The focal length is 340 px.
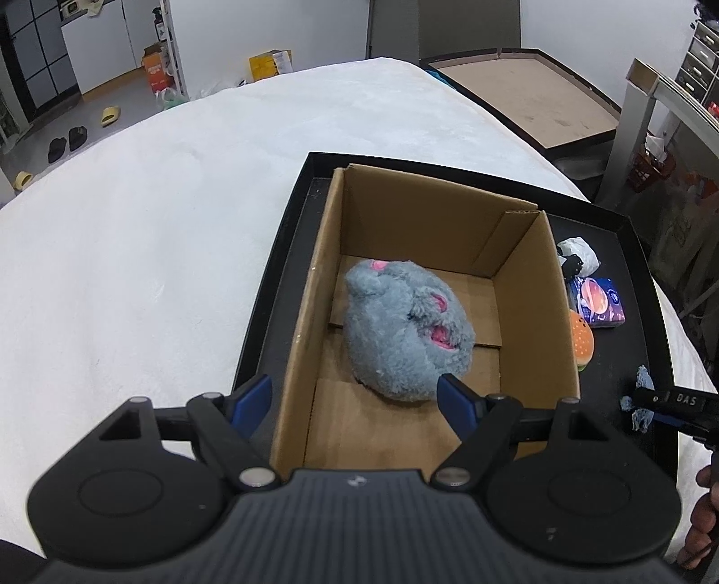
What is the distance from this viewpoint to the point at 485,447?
0.220 feet

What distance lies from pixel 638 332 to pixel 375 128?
1.348 ft

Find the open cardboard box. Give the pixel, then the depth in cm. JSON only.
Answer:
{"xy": [530, 279], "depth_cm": 20.8}

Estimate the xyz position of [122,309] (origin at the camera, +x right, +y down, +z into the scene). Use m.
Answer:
(-0.215, 0.011, 0.257)

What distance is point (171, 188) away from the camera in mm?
344

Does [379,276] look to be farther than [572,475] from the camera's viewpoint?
Yes

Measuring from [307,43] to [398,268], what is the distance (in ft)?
4.82

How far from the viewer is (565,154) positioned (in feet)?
1.41

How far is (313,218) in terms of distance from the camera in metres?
0.31

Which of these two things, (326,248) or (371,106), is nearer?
(326,248)

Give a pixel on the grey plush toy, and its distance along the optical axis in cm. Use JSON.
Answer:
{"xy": [405, 328], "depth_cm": 18.1}

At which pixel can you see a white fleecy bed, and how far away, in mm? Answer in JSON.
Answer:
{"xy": [157, 225], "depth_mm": 312}

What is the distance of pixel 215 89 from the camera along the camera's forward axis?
43.02 inches

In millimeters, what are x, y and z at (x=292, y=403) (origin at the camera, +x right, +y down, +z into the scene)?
(-26, 45, 136)

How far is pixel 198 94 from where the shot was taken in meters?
1.08

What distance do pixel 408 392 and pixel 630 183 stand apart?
0.62 meters

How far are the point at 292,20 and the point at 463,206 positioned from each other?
1408mm

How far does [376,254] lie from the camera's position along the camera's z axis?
10.57 inches

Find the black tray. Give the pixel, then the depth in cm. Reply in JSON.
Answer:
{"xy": [615, 356], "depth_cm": 25.0}

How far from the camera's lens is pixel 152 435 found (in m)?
0.07

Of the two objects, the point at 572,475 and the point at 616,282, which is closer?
the point at 572,475
